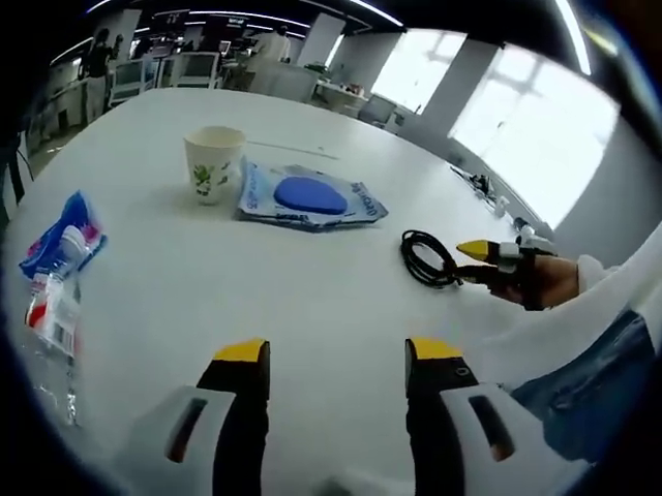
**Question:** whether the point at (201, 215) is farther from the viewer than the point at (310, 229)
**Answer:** no

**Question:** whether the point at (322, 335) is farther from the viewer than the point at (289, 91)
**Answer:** no

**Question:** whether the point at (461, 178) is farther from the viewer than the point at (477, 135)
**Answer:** no

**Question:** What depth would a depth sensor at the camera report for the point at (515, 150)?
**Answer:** 157.9 cm

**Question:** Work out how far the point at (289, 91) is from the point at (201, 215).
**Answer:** 152.6 cm

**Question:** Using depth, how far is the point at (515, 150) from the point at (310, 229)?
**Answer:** 251.6 cm

